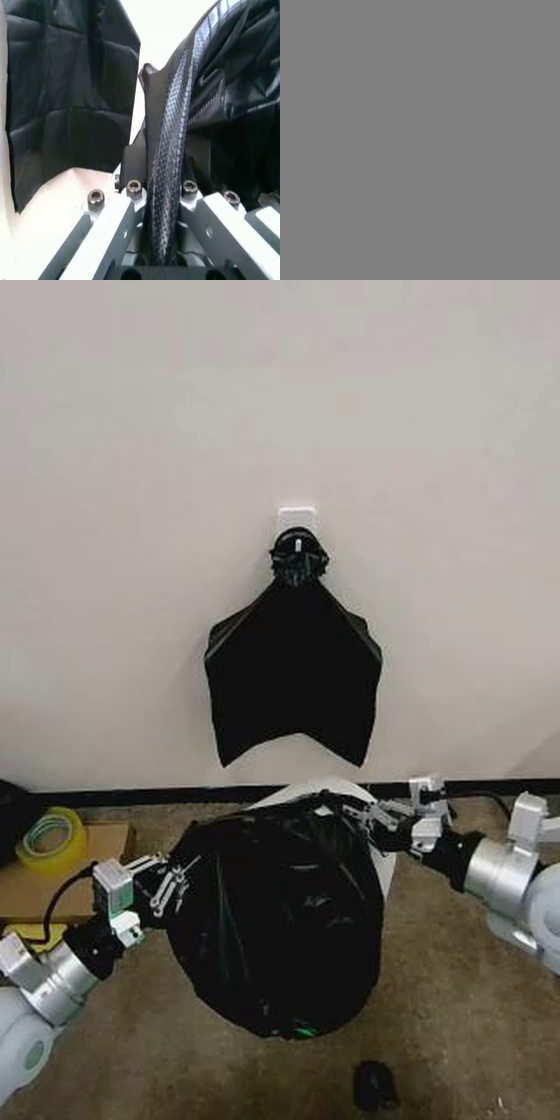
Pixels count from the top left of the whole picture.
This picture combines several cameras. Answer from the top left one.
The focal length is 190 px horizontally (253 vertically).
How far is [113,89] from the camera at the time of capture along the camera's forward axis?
0.43 metres

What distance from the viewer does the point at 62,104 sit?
383 millimetres

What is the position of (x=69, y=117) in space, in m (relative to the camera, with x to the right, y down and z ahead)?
(-0.154, -0.037, 0.405)

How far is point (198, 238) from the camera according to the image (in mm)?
86

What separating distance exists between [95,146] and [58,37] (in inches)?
7.67

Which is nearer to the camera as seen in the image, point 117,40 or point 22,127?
point 22,127

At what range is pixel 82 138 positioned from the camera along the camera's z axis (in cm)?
43.9

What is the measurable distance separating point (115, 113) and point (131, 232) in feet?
1.22

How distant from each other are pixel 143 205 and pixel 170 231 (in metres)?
0.02

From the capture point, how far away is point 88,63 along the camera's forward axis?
1.299 feet

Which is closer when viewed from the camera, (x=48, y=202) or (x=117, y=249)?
(x=117, y=249)

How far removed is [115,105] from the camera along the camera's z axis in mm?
438

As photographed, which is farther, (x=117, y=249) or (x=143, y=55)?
(x=143, y=55)

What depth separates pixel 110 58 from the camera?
403 millimetres

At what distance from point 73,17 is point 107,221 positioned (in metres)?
0.36

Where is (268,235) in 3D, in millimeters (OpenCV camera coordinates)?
(48, 27, 72)

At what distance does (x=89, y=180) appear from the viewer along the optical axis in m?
0.50

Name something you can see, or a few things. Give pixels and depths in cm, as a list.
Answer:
- bag (169, 175): 9.3 cm
